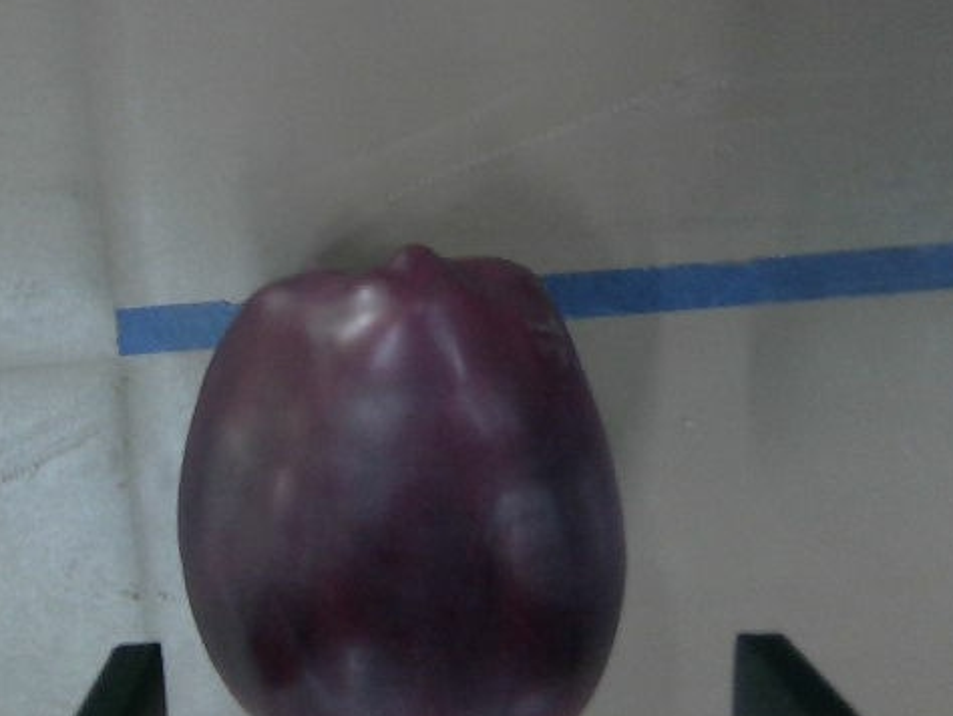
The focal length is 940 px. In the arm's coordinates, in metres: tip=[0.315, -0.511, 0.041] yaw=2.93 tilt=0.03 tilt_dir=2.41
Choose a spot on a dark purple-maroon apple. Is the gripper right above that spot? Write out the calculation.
Dark purple-maroon apple: pixel (403, 533)
Where the gripper would land: (442, 658)
Error right in the picture ≈ -0.007 m
Error up in the picture ≈ 0.026 m
Picture right, in the arm's axes = (cos(yaw), sin(yaw)) = (cos(2.93), sin(2.93)) = (-0.978, 0.210)
Picture up, in the arm's axes = (-sin(yaw), cos(yaw)) = (-0.210, -0.978)
Move = error right · picture right + error up · picture up = -0.007 · (-0.978, 0.210) + 0.026 · (-0.210, -0.978) = (0.001, -0.027) m
New position = tip + move = (0.315, -0.511) + (0.001, -0.027) = (0.316, -0.538) m
Distance to move = √(0.001² + (-0.027)²) = 0.027 m
Lined up (within 0.02 m)? 0.027 ≥ 0.02, so no
